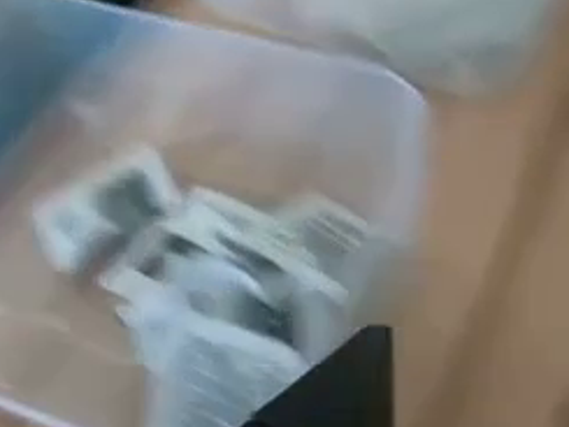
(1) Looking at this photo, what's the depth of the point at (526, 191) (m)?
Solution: 0.303 m
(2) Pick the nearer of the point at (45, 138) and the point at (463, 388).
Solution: the point at (463, 388)
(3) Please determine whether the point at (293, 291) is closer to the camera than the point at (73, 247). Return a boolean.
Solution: true
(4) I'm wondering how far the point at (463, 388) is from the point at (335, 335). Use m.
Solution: 0.063 m
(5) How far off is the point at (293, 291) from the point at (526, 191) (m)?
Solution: 0.113 m
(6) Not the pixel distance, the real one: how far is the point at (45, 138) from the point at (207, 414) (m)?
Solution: 0.174 m
